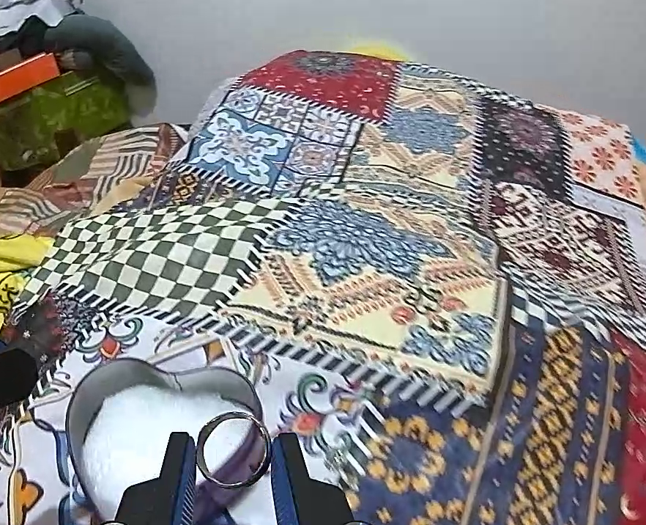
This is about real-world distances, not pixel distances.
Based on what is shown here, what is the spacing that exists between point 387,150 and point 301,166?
0.120 meters

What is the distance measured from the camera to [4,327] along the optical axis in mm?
336

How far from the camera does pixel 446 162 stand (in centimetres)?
59.2

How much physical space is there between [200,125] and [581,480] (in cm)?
63.5

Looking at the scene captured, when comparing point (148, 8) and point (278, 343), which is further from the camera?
point (148, 8)

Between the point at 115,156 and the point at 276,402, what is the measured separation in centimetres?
97.1

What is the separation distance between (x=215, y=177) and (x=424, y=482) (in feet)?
1.482

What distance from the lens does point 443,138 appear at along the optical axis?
0.626 metres

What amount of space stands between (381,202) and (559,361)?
0.241 m

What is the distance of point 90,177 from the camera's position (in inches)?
38.45

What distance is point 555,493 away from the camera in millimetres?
194

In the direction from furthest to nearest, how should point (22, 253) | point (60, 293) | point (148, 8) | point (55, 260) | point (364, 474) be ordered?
1. point (148, 8)
2. point (22, 253)
3. point (55, 260)
4. point (60, 293)
5. point (364, 474)

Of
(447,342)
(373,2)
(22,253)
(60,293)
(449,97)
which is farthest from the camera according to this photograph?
(373,2)

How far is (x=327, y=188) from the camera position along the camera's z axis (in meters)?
0.519

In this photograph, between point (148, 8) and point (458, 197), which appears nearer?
point (458, 197)

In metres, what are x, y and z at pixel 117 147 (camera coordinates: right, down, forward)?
(-0.503, -0.310, 1.043)

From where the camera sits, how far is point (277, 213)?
0.367 meters

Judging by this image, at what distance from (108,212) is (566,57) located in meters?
1.340

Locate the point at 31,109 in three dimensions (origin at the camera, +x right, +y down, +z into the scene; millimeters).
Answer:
(-959, -578, 1267)

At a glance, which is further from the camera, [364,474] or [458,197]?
[458,197]

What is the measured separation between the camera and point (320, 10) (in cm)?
131.5

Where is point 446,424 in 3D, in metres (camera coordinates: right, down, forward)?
(0.069, 0.082, 0.225)

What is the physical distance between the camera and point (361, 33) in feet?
4.364
